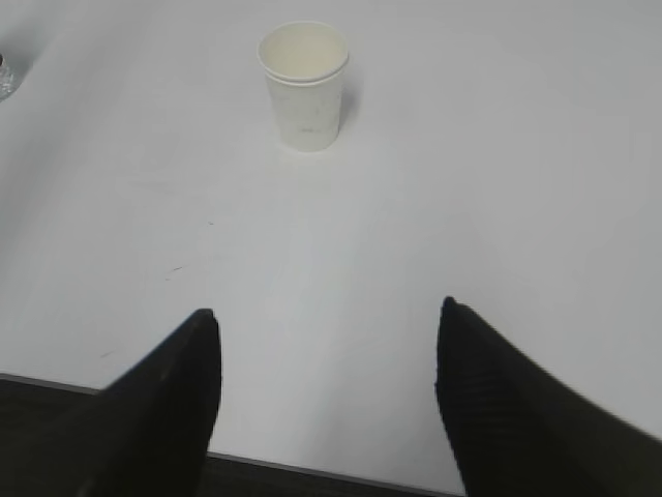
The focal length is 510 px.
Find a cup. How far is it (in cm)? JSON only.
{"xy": [302, 85], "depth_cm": 38.3}
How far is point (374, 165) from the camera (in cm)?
44.1
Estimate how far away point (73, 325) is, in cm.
35.6
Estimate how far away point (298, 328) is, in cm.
35.2
